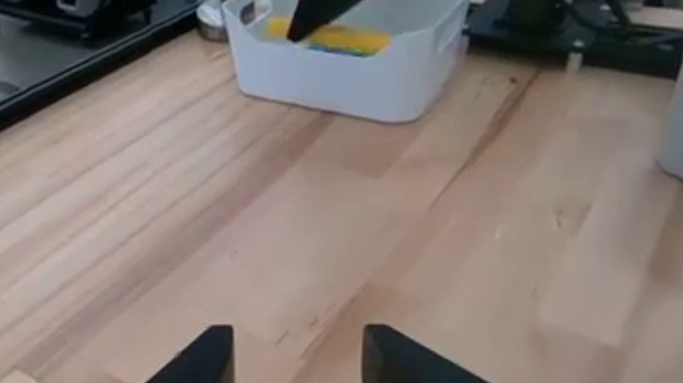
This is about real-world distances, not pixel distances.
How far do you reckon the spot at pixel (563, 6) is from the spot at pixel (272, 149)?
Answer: As the crow flies, the spot at pixel (563, 6) to the spot at pixel (272, 149) is 340 mm.
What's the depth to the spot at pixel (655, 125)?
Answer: The spot at pixel (655, 125) has a depth from the camera of 540 mm.
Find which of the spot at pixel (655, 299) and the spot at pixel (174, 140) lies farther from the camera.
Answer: Between the spot at pixel (655, 299) and the spot at pixel (174, 140), the greater distance from the camera belongs to the spot at pixel (174, 140).
